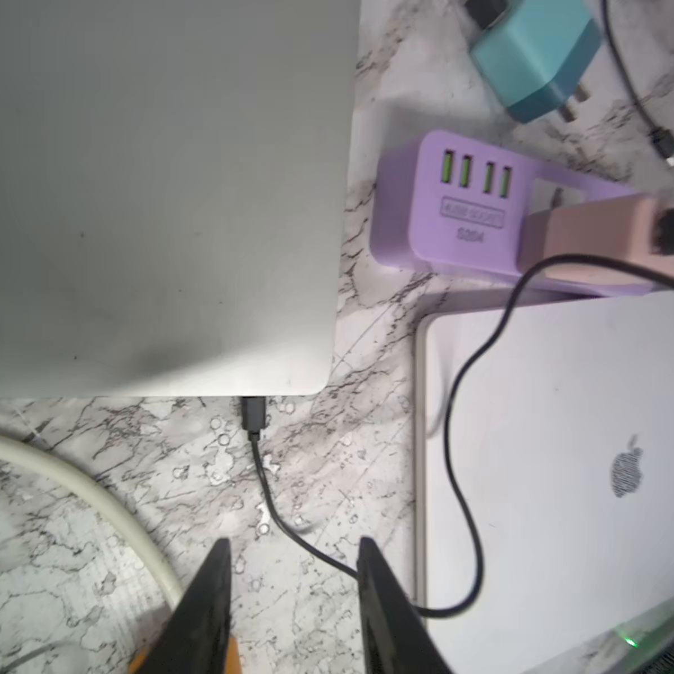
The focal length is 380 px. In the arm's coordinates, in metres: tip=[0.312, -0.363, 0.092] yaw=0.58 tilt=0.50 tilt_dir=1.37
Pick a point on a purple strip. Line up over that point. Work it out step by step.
Purple strip: pixel (453, 198)
Spot straight below the gripper: (222, 444)
Error right in the picture ≈ 0.092 m
Error up in the picture ≈ 0.098 m
Picture right, in the arm's axes = (cos(yaw), sin(yaw)) = (cos(0.58), sin(0.58)) = (0.836, 0.548)
Picture up, in the arm's axes = (-sin(yaw), cos(yaw)) = (-0.548, 0.836)
Move = error right * picture right + error up * picture up = 0.092 * (0.836, 0.548) + 0.098 * (-0.548, 0.836) = (0.023, 0.132) m
Goal = tip + move = (0.312, -0.363) + (0.023, 0.132) = (0.335, -0.231) m
Distance to move = sqrt(0.023^2 + 0.132^2) = 0.134 m
Lined up before the move (within 0.02 m)? 0.134 >= 0.02, so no
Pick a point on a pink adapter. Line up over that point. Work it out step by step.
Pink adapter: pixel (587, 239)
Spot straight below the gripper: (222, 444)
Error right in the picture ≈ 0.128 m
Error up in the picture ≈ 0.080 m
Picture right, in the arm's axes = (cos(yaw), sin(yaw)) = (cos(0.58), sin(0.58)) = (0.836, 0.548)
Picture up, in the arm's axes = (-sin(yaw), cos(yaw)) = (-0.548, 0.836)
Move = error right * picture right + error up * picture up = 0.128 * (0.836, 0.548) + 0.080 * (-0.548, 0.836) = (0.063, 0.137) m
Goal = tip + move = (0.312, -0.363) + (0.063, 0.137) = (0.375, -0.226) m
Distance to move = sqrt(0.063^2 + 0.137^2) = 0.151 m
Lined up before the move (within 0.02 m)? 0.151 >= 0.02, so no
